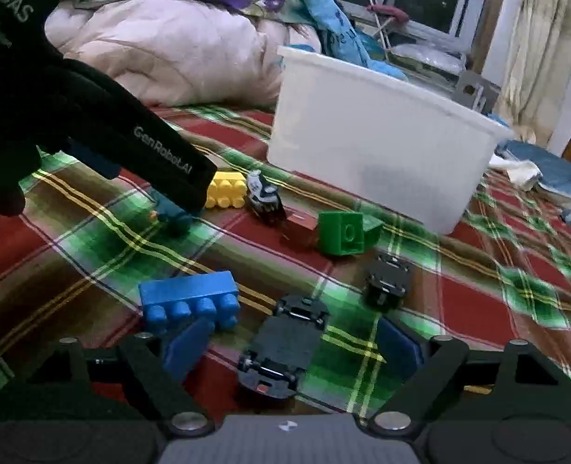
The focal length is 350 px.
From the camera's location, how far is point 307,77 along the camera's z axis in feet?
1.15

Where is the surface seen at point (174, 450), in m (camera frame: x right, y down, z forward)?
(-0.019, 0.036, 0.047)

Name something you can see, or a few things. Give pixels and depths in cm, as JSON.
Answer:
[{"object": "overturned black car", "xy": [284, 347], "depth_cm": 14.5}, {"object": "blue brick", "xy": [189, 298], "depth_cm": 16.1}, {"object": "green block", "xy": [344, 233], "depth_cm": 24.8}]

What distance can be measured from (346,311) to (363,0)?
3.02 m

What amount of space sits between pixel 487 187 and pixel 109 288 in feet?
2.43

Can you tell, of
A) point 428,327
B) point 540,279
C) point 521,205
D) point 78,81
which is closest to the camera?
point 78,81

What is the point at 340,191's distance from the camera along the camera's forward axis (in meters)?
0.38

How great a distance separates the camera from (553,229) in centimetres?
55.9

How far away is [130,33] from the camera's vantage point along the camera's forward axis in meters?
0.43

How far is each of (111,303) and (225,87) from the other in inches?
19.30

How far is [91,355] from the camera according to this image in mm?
82

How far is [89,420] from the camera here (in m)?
0.05

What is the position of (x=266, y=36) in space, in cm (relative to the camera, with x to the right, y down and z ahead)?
(-3.6, -36.2, 57.2)

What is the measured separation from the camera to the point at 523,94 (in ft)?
5.22

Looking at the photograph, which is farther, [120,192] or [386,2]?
[386,2]

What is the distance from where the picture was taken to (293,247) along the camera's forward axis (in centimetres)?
25.1

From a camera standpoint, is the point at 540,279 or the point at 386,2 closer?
the point at 540,279

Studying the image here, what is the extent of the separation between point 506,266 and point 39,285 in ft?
1.40
